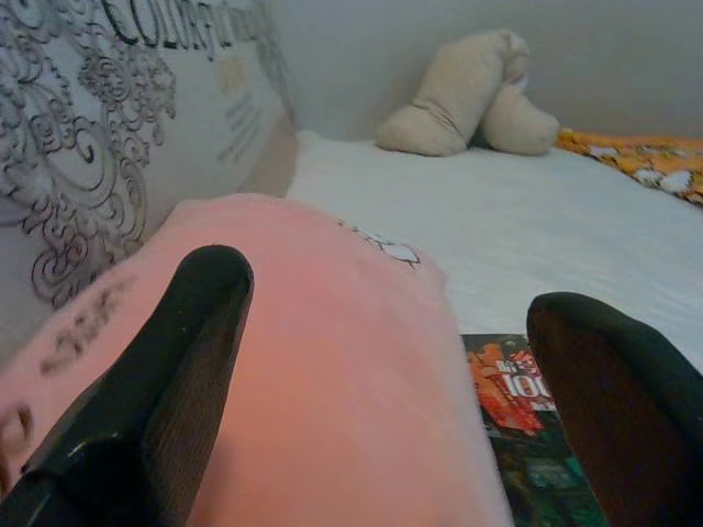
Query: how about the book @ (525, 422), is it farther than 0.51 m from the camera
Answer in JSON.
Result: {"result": false}
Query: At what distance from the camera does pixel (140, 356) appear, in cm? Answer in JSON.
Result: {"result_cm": 6}
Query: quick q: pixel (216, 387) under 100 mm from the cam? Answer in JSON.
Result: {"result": true}
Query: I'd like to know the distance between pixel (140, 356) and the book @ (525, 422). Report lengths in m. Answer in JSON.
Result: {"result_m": 0.33}
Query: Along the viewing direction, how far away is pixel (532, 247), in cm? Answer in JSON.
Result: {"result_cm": 64}
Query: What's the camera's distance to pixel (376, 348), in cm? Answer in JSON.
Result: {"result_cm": 21}
